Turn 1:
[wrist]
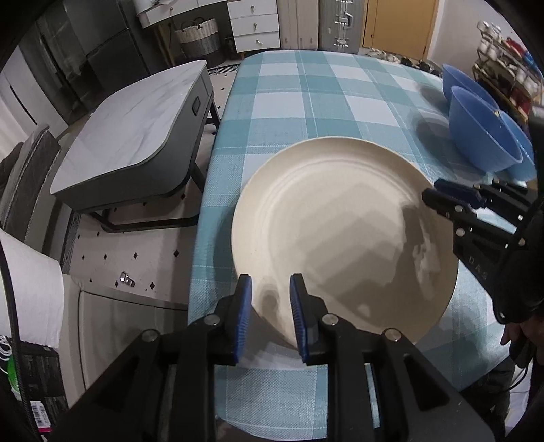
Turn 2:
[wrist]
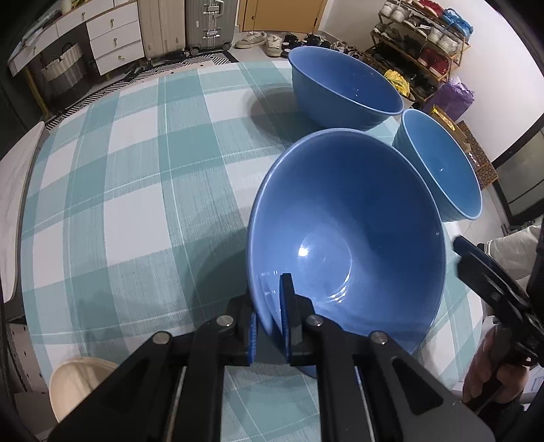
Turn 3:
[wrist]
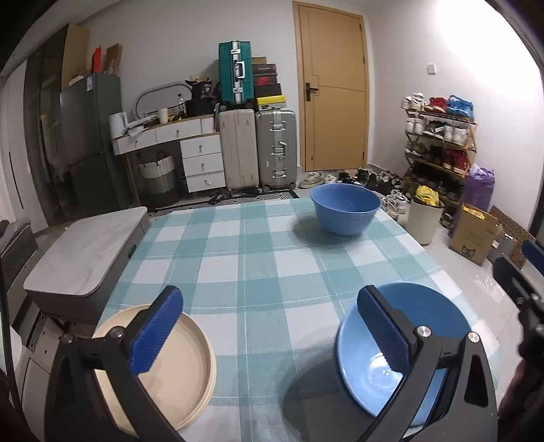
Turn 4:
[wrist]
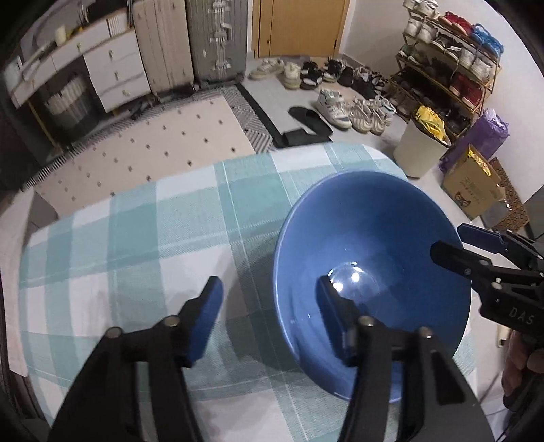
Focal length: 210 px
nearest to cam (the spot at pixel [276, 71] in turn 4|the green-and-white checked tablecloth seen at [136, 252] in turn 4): the green-and-white checked tablecloth seen at [136, 252] in turn 4
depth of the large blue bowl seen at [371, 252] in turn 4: 18.5 cm
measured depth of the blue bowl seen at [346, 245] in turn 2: 17.4 cm
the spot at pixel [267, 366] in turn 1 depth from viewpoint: 14.1 cm
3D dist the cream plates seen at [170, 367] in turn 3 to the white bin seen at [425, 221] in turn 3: 132.2 cm
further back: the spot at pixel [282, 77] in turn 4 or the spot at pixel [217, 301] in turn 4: the spot at pixel [282, 77] in turn 4
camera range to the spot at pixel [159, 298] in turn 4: 17.3 cm
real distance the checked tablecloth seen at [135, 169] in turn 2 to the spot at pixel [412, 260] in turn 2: 29.9 cm
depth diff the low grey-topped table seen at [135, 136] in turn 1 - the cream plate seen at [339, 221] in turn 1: 25.1 cm
